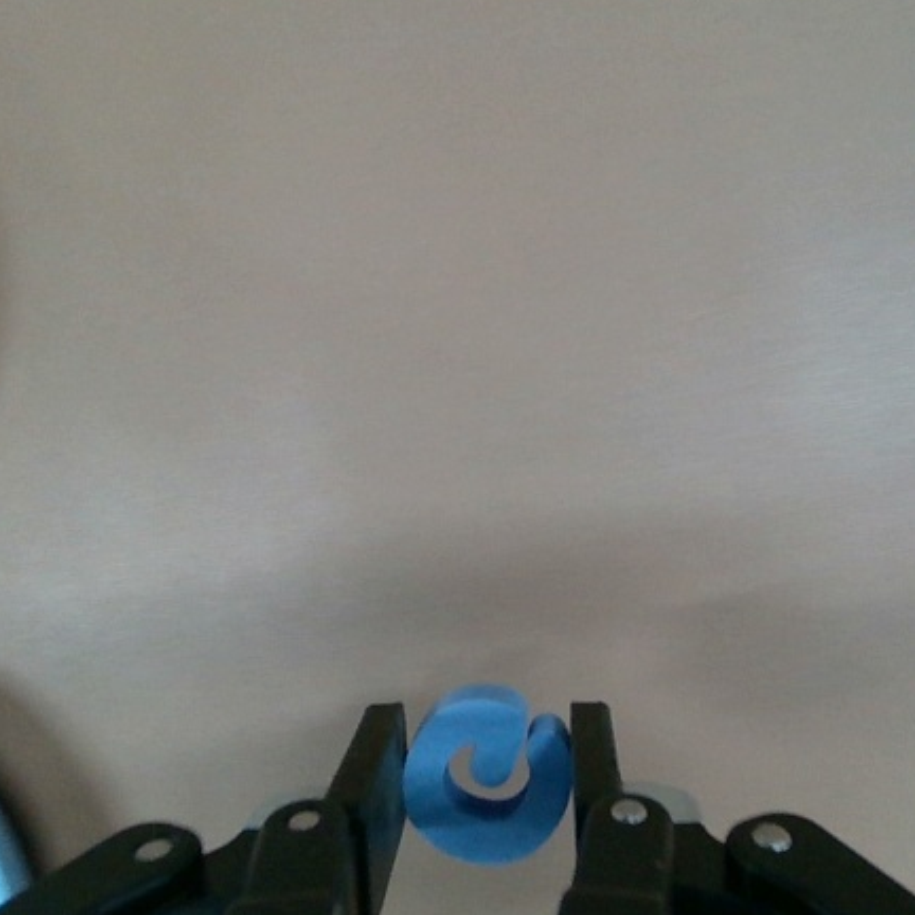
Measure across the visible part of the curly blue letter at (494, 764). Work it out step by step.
Real size ≈ 2.9 cm
Opposite edges: (449, 855), (525, 703)
Size in pixels = √((525 - 449)² + (855 - 703)²) = 170 px
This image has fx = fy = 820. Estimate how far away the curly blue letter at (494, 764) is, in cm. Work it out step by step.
Distance from the camera = focal length · real size / size in pixels = 820 · 2.9 / 170 = 14.0 cm
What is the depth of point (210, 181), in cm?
26.1
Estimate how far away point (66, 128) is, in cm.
27.1
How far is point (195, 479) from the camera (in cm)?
25.7
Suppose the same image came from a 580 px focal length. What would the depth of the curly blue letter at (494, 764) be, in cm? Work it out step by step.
Distance from the camera = focal length · real size / size in pixels = 580 · 2.9 / 170 = 9.9 cm
